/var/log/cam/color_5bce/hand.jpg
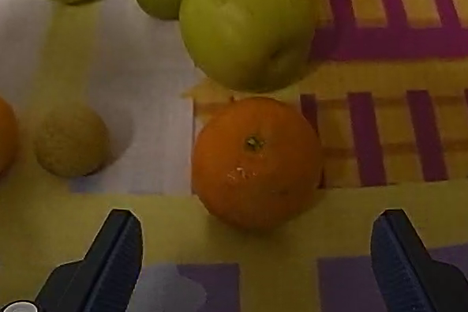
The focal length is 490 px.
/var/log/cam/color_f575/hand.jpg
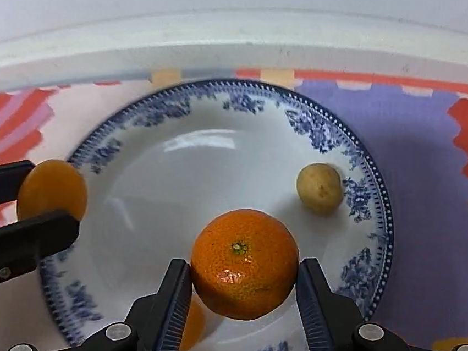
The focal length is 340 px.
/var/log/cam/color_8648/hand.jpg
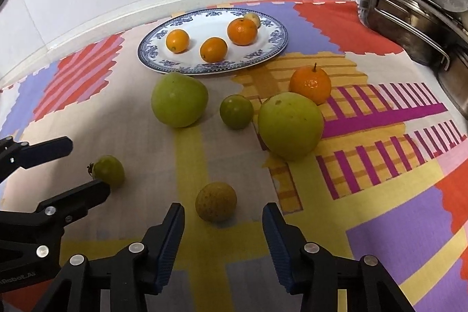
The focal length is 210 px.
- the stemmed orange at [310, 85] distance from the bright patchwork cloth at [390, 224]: 139 mm
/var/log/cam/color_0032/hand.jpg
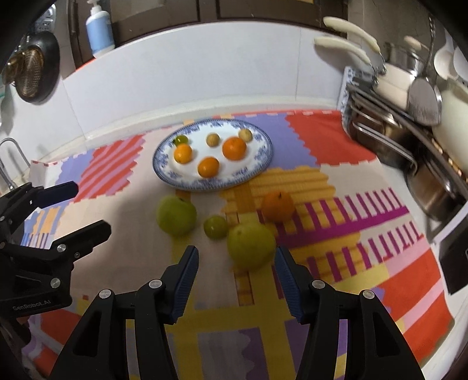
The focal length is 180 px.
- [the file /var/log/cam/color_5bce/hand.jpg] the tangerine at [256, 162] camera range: 140 mm
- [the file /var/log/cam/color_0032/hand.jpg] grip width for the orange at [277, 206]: 43 mm
